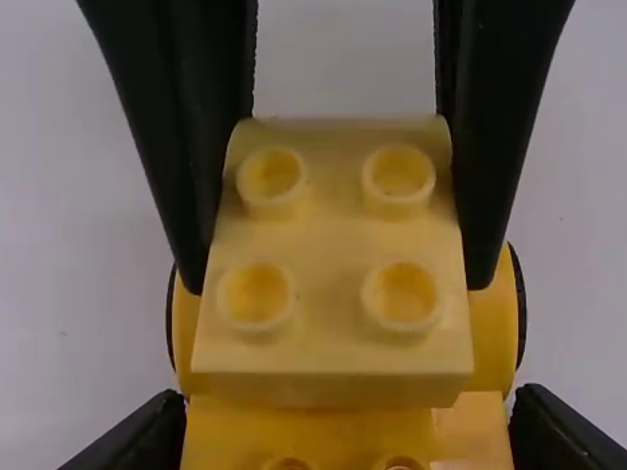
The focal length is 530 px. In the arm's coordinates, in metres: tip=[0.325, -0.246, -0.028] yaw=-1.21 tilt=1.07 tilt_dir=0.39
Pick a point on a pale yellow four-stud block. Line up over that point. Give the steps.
Pale yellow four-stud block: at (332, 318)
Where the gripper would land: (352, 418)
Gap right in the image ~ -0.001 m
Gap up in the image ~ 0.001 m
Image right, in the arm's axes = (cos(yaw), sin(yaw)) = (cos(-1.21), sin(-1.21)) = (0.353, -0.936)
Image up, in the arm's axes = (-sin(yaw), cos(yaw)) = (0.936, 0.353)
Move = gap right * image right + gap up * image up = -0.001 * (0.353, -0.936) + 0.001 * (0.936, 0.353) = (0.001, 0.001) m
Target = tip + move = (0.325, -0.246) + (0.001, 0.001) = (0.326, -0.245) m
Distance to move = sqrt(0.001**2 + 0.001**2) = 0.001 m
Lined up before the move (within 0.02 m)? 0.001 < 0.02, so yes
